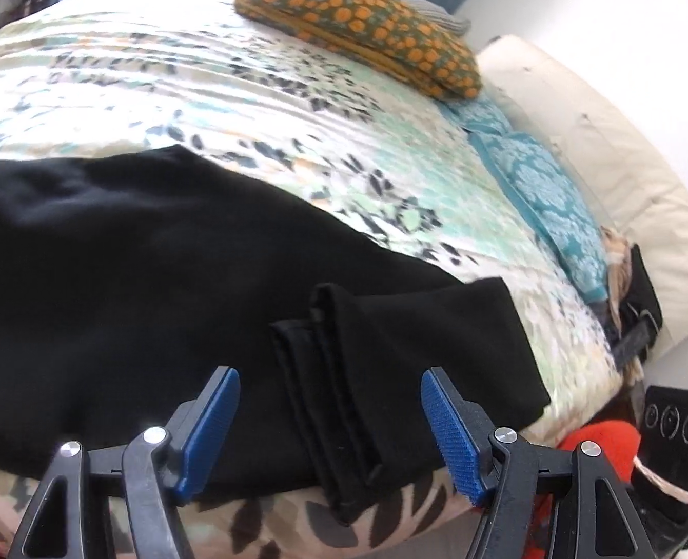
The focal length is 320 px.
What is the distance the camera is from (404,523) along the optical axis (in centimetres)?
17.1

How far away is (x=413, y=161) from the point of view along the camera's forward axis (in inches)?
22.04

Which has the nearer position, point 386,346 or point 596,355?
point 386,346

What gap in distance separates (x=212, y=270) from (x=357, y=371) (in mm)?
113

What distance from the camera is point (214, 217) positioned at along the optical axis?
213 mm

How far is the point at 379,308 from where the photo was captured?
0.778 feet

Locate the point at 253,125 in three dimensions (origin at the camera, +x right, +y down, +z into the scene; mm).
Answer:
(-111, -193, 350)

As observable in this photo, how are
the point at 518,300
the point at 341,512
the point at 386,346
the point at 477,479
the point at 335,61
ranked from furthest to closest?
the point at 335,61 → the point at 518,300 → the point at 386,346 → the point at 341,512 → the point at 477,479

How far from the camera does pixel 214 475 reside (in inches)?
5.04

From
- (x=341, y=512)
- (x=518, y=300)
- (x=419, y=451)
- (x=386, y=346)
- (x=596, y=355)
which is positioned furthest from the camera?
(x=596, y=355)

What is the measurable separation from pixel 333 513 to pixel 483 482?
0.129 meters

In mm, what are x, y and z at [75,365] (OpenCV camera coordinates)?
(-137, 43, 113)

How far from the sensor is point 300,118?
0.425m

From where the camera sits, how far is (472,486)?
2.48 inches

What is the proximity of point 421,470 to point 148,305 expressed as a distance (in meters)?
0.197

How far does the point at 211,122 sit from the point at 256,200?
6.63 inches

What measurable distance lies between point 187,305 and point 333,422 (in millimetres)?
112

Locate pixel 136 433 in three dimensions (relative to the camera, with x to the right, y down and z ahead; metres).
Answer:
(-0.101, 0.075, 0.116)

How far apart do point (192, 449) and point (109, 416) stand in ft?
0.302

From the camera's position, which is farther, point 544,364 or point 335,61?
point 335,61

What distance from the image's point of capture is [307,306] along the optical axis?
0.220 meters

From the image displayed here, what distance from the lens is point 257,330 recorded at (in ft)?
0.622
